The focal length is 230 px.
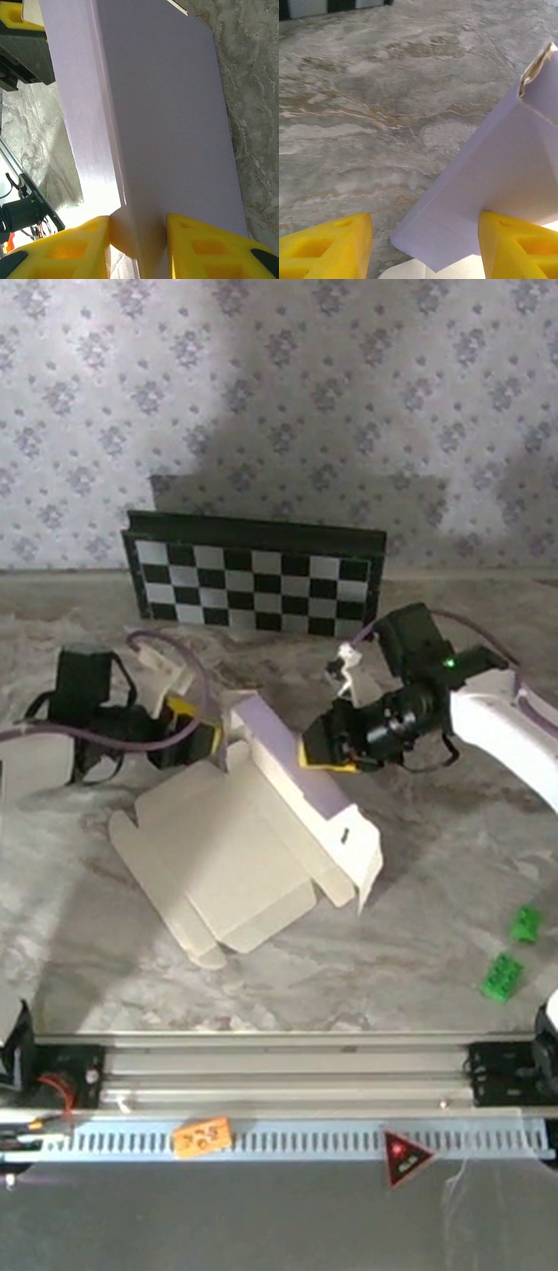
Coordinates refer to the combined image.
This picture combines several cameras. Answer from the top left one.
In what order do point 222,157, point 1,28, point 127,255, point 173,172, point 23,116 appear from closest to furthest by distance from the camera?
point 127,255, point 173,172, point 1,28, point 222,157, point 23,116

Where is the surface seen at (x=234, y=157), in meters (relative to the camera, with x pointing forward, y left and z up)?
(0.191, -0.080, -0.015)

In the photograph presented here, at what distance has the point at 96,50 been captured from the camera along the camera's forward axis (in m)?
0.081

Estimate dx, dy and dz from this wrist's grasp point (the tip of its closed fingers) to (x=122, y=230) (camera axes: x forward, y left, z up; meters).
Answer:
(-0.009, 0.006, 0.002)

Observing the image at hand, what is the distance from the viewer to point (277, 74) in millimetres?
165

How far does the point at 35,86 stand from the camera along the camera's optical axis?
444 millimetres

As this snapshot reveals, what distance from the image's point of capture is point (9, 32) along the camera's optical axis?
0.440ft

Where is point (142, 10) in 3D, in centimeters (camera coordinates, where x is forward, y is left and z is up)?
(10.2, -0.1, 5.8)

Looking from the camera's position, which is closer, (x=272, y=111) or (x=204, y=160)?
(x=204, y=160)

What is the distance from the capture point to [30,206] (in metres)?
0.473

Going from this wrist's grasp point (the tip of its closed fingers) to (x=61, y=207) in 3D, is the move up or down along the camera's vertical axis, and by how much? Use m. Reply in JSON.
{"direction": "down", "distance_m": 0.093}

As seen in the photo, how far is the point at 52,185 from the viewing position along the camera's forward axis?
0.445 metres

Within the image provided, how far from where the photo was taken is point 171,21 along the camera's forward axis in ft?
0.418

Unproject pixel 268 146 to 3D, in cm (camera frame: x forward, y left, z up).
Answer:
(17.5, -9.9, -0.5)

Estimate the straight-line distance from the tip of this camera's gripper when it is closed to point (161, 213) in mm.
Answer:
10

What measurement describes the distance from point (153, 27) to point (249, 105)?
0.111 metres

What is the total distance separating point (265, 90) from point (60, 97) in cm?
14.8

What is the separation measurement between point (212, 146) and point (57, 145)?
0.322 meters

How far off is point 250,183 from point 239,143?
0.034 meters

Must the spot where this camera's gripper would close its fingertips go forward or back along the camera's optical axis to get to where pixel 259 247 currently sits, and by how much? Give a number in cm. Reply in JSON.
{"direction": "back", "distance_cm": 2.9}

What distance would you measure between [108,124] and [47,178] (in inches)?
16.55

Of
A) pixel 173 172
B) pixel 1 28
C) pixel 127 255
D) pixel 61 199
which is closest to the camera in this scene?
pixel 127 255

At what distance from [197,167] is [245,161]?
81 millimetres

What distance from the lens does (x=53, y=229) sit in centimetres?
45.0

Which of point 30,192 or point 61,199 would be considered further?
point 30,192

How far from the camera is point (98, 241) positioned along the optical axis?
7.0 cm
